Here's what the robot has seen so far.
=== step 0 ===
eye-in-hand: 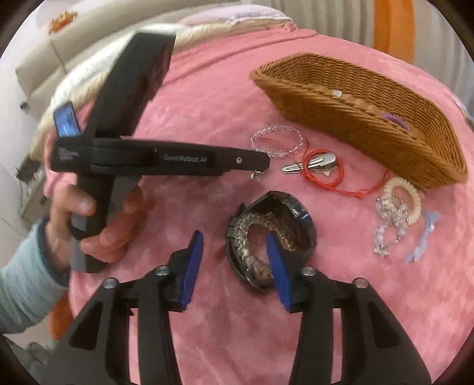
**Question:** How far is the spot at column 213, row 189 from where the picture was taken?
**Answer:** Approximately 0.174 m.

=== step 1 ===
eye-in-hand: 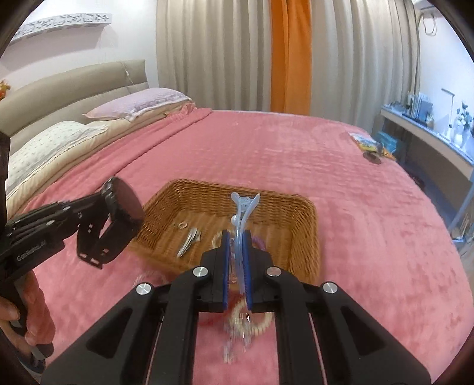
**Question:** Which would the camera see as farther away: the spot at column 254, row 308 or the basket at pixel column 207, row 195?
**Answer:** The basket at pixel column 207, row 195.

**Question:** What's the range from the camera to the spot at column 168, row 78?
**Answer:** Approximately 1.840 m.

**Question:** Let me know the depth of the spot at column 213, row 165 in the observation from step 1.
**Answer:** Approximately 0.551 m.

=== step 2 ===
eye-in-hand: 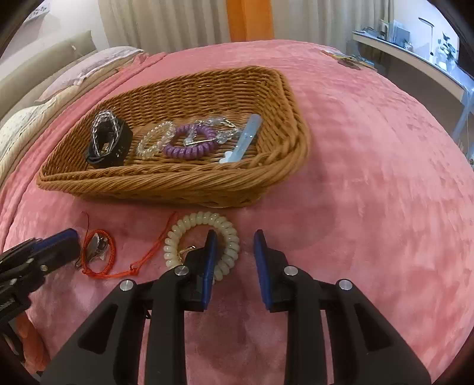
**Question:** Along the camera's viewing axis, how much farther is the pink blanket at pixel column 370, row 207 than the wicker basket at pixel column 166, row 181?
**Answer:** Approximately 0.037 m.

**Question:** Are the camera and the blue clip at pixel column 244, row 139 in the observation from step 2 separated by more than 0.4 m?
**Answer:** No.

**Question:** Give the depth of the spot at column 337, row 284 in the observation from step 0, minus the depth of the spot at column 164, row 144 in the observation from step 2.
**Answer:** -0.092 m.

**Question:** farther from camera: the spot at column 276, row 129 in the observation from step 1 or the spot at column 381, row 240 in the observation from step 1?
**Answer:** The spot at column 276, row 129 in the observation from step 1.

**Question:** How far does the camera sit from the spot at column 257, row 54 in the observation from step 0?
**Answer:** Approximately 0.466 m.

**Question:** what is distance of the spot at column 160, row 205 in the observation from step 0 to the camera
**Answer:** Approximately 0.174 m.

